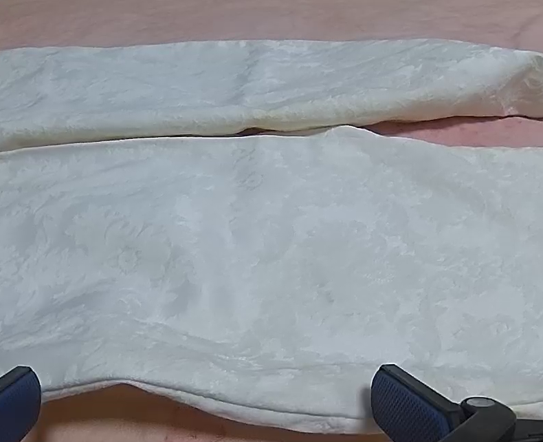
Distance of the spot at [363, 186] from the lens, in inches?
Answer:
11.3 inches
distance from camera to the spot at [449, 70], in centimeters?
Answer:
34.1 centimeters
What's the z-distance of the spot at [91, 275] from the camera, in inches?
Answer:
9.6 inches
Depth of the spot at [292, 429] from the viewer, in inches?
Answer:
6.2 inches
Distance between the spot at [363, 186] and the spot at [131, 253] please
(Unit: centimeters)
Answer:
13.1 centimeters
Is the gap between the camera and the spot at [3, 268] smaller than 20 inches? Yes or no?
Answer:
yes
